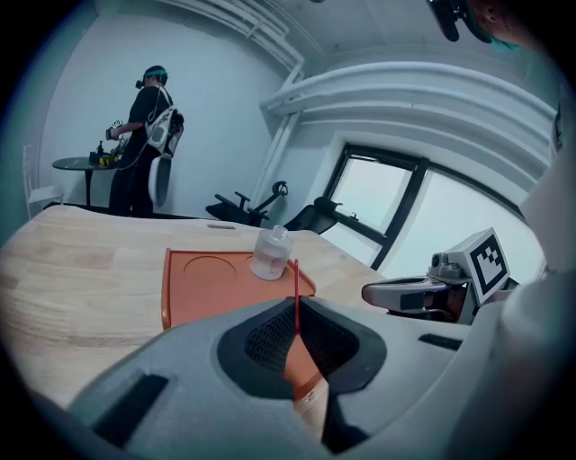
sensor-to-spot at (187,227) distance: 39.1 centimetres
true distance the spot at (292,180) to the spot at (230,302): 169.4 centimetres
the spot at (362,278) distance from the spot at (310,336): 58.3 centimetres
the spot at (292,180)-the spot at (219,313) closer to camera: the spot at (219,313)
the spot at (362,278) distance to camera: 55.9 centimetres
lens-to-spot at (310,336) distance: 8.4 centimetres
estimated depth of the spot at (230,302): 16.0 centimetres
